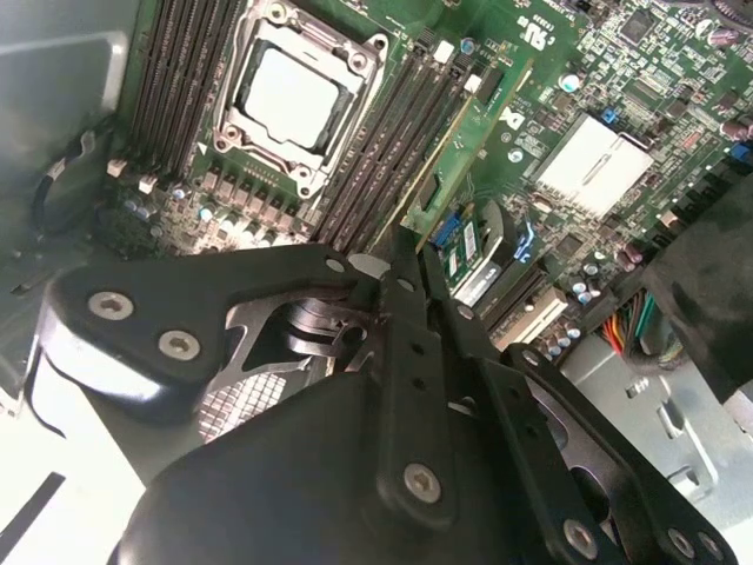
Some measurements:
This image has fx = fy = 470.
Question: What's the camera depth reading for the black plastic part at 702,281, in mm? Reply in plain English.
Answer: About 215 mm from the camera.

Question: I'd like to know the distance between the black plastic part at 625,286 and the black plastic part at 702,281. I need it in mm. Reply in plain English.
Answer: About 59 mm, straight-line.

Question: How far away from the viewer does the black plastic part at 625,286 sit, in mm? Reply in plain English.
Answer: That's 274 mm.

